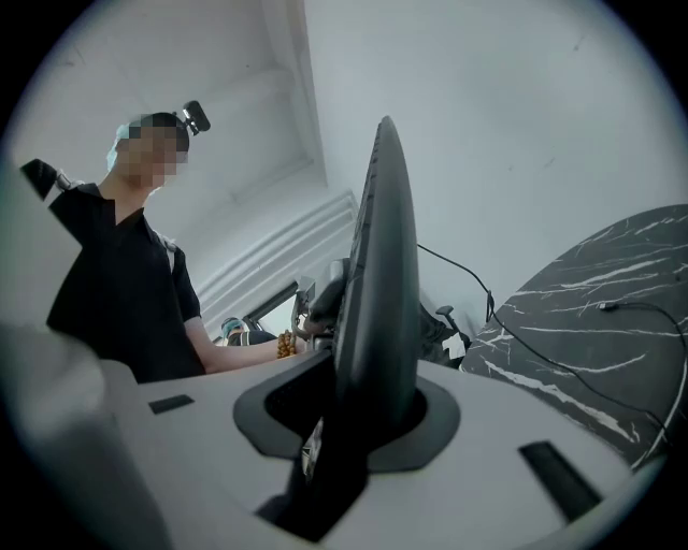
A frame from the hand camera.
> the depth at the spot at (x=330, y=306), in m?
Depth: 0.174 m.
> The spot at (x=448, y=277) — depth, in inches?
About 43.8 in from the camera.
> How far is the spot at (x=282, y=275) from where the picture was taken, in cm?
The depth is 190.8 cm.
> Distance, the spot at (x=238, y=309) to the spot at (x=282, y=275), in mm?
That's roughly 797 mm.
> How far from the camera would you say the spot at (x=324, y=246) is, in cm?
Estimated at 199.4 cm.
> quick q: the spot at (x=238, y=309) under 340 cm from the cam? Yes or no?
yes
